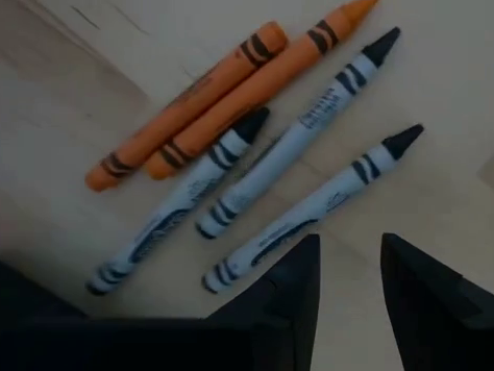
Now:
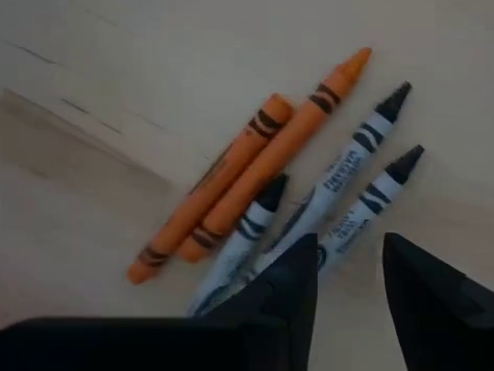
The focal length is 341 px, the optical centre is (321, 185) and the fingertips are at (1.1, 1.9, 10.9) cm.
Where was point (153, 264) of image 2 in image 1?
[116, 174]
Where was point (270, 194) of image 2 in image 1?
[249, 125]
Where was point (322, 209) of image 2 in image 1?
[293, 146]
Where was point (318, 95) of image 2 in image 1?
[317, 31]
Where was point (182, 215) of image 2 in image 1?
[154, 129]
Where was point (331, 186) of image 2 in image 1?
[306, 121]
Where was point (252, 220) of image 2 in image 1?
[226, 148]
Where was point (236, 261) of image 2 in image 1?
[203, 186]
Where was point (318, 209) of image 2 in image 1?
[289, 145]
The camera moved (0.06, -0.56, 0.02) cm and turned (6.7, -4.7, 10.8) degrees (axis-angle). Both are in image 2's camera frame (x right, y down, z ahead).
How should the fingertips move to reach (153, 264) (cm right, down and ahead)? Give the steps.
Same point in image 1: (116, 174)
Lens distortion: small
Corrected for the turn = (116, 174) rotated by (-6.7, 4.7, -10.8) degrees = (156, 248)
Shift in y = 248 − 264 = -16 px
Pixels from centre = 248 − 185 = 63 px
Depth = (focal length × move down − pixels from centre × move ahead) ÷ shift = (341 × (-0.56) − 63 × 0.02) ÷ (-16) = (-190.96 − 1.26) ÷ (-16) = -192.22 ÷ (-16) = 12.0 cm
Right of the camera = (x − centre x) × depth ÷ focal length = (153 − 321) × 12.0 ÷ 341 = -5.9 cm
Down from the camera = (y − centre y) × depth ÷ focal length = (264 − 185) × 12.0 ÷ 341 = 2.8 cm
From the fingertips = (right, down, depth) − fingertips = (-5.9, 2.8, 12.0) − (1.1, 1.9, 10.9) = (-7.0, 0.9, 1.1) cm
Would closing now pinch that exact spot? no
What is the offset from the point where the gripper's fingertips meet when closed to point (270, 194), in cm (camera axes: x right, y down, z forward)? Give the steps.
Same point in image 1: (249, 125)
Lens distortion: small
Corrected for the turn = (249, 125) rotated by (-6.7, 4.7, -10.8) degrees = (272, 177)
Shift in y = 177 − 194 = -17 px
Pixels from centre = 177 − 185 = -8 px
Depth = (focal length × move down − pixels from centre × move ahead) ÷ shift = (341 × (-0.56) − (-8) × 0.02) ÷ (-17) = (-190.96 − (-0.16)) ÷ (-17) = -190.8 ÷ (-17) = 11.2 cm
Right of the camera = (x − centre x) × depth ÷ focal length = (270 − 321) × 11.2 ÷ 341 = -1.7 cm
Down from the camera = (y − centre y) × depth ÷ focal length = (194 − 185) × 11.2 ÷ 341 = 0.3 cm
From the fingertips = (right, down, depth) − fingertips = (-1.7, 0.3, 11.2) − (1.1, 1.9, 10.9) = (-2.8, -1.6, 0.3) cm
Would closing now pinch that exact spot? maybe
